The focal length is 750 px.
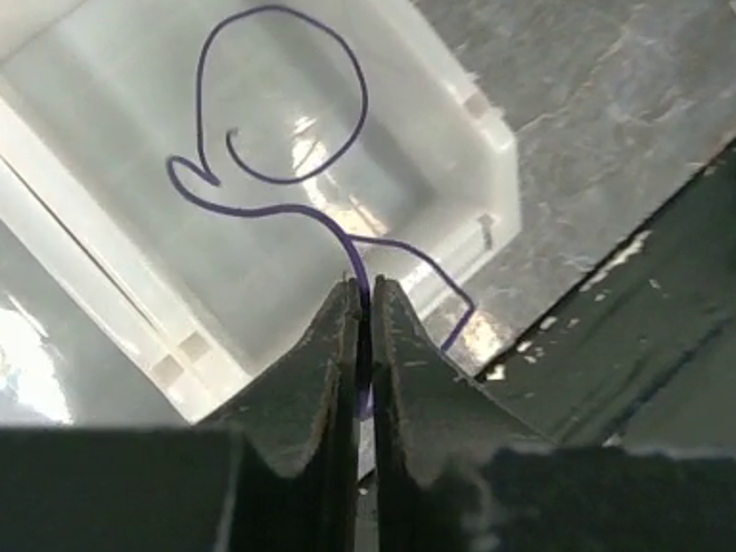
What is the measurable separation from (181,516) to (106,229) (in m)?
0.190

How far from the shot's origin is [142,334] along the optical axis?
213 mm

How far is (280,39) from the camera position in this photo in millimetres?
287

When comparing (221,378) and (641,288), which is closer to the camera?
(221,378)

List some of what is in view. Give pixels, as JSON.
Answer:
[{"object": "purple cable", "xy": [200, 98]}]

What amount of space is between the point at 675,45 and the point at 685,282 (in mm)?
109

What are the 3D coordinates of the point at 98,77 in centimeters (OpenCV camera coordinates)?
(-10.0, -7.4, 27.3)

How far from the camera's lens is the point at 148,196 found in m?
0.282

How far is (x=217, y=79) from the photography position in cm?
28.3

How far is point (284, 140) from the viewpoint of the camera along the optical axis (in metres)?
0.291

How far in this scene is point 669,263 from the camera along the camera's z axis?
0.340 metres

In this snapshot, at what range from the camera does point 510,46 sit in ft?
1.027

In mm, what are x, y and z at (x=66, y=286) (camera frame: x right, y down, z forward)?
(-83, 3, 207)

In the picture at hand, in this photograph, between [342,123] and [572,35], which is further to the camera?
[572,35]

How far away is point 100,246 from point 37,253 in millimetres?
16

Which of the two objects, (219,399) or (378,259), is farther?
(378,259)

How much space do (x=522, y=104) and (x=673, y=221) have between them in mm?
91

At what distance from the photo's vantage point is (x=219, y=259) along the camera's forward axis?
0.290m
